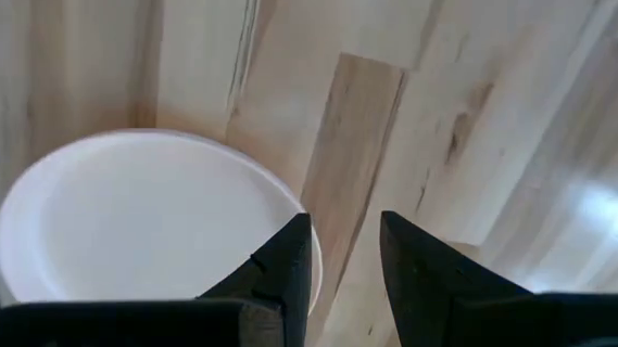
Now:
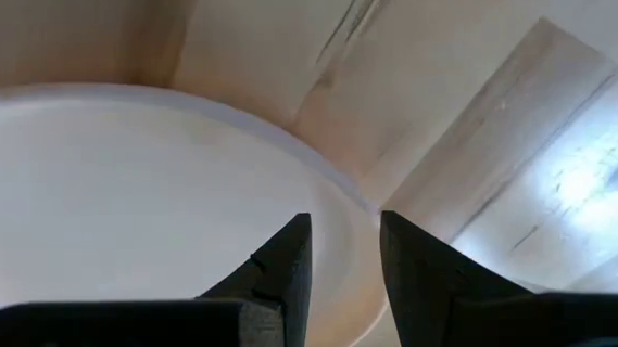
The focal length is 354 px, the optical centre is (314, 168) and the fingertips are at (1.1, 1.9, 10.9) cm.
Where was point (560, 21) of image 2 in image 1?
[355, 50]
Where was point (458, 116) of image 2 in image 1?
[323, 118]
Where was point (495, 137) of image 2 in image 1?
[354, 127]
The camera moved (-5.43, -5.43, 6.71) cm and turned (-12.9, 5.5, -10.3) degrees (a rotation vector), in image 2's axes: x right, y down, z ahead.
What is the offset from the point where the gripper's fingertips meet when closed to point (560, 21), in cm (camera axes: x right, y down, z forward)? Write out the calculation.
In image 1: (355, 50)
Lens distortion: small
With the camera's turn undone = (355, 50) rotated by (12.9, -5.5, 10.3) degrees = (353, -38)
Parallax in x = 353 - 560 = -207 px
Pixels from centre = 353 - 314 = 39 px
Depth = (focal length * move right - pixels from centre * move ahead) / parallax = (354 * (-5.43) - 39 * 6.71) / (-207) = (-1922.22 - 261.69) / (-207) = -2183.91 / (-207) = 10.6 cm
Right of the camera = (x - centre x) * depth / focal length = (560 - 314) * 10.6 / 354 = 7.4 cm
Down from the camera = (y - centre y) * depth / focal length = (21 - 168) * 10.6 / 354 = -4.4 cm
Offset = (right, down, depth) - fingertips = (7.4, -4.4, 10.6) - (1.1, 1.9, 10.9) = (6.3, -6.3, -0.3) cm
Is that point where the fingertips would close? no
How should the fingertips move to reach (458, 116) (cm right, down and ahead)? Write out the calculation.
In image 1: (323, 118)
Lens distortion: small
With the camera's turn undone = (323, 118) rotated by (12.9, -5.5, 10.3) degrees = (305, 32)
Parallax in x = 305 - 458 = -153 px
Pixels from centre = 305 - 314 = -9 px
Depth = (focal length * move right - pixels from centre * move ahead) / parallax = (354 * (-5.43) - (-9) * 6.71) / (-153) = (-1922.22 - (-60.39)) / (-153) = -1861.83 / (-153) = 12.2 cm
Right of the camera = (x - centre x) * depth / focal length = (458 - 314) * 12.2 / 354 = 5.0 cm
Down from the camera = (y - centre y) * depth / focal length = (116 - 168) * 12.2 / 354 = -1.8 cm
Offset = (right, down, depth) - fingertips = (5.0, -1.8, 12.2) - (1.1, 1.9, 10.9) = (3.9, -3.7, 1.3) cm
Is that point where the fingertips would close? no
